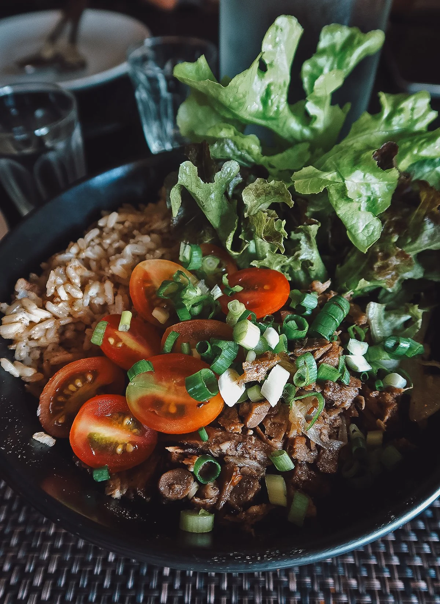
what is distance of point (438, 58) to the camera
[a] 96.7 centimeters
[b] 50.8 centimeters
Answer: [b]
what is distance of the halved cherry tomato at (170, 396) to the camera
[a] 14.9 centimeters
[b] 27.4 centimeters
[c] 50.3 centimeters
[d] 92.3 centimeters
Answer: [b]
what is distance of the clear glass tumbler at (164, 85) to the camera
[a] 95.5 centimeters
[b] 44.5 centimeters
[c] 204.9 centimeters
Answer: [b]
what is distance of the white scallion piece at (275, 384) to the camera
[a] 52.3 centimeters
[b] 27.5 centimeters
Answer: [b]
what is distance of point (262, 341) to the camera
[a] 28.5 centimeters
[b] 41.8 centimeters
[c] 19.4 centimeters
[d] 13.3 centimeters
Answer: [a]
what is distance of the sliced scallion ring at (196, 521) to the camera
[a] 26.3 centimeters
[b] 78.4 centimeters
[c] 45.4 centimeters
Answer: [a]
